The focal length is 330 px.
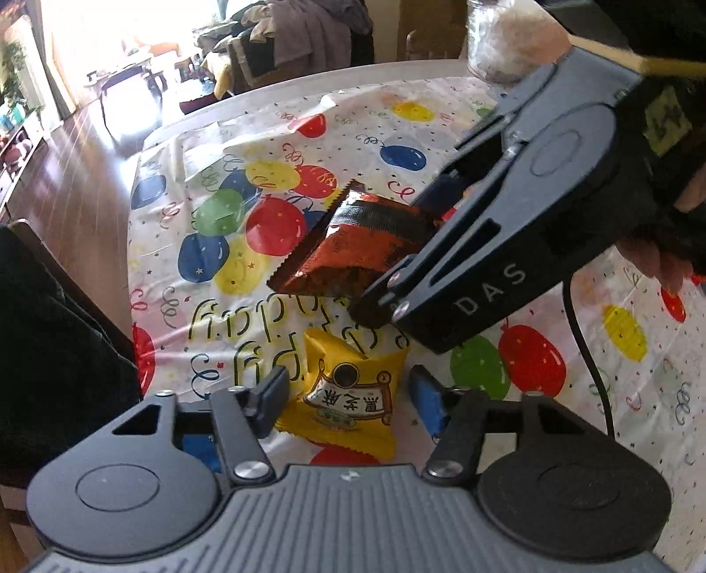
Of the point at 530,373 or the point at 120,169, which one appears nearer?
the point at 530,373

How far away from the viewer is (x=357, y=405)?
14.1 centimetres

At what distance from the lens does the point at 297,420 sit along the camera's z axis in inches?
5.62

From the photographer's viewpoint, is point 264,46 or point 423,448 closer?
point 423,448

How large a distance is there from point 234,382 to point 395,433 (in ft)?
0.290

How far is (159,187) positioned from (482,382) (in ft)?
1.015

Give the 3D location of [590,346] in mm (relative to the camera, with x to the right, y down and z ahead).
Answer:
(159, 35, 174)

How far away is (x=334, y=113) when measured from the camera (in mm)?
325

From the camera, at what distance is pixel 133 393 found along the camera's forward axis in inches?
15.79

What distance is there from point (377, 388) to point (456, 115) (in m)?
0.344

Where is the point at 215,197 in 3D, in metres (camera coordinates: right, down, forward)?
(-0.111, -0.080, 0.250)

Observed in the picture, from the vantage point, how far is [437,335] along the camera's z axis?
98 millimetres

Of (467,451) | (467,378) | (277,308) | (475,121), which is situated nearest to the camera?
(467,451)

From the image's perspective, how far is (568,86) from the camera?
72mm

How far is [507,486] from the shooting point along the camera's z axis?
51mm

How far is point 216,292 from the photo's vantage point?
199 mm

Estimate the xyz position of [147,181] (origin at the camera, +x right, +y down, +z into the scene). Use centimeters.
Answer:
(-20.2, -11.2, 27.2)

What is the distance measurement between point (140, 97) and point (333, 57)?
2371 mm

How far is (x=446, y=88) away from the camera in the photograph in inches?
15.60

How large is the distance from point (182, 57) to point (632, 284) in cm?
397.7

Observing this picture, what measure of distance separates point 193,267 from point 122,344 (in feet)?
1.208

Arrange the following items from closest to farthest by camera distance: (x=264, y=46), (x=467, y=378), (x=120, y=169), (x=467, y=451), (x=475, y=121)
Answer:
(x=467, y=451) < (x=467, y=378) < (x=475, y=121) < (x=264, y=46) < (x=120, y=169)

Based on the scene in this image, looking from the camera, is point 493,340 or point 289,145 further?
point 289,145
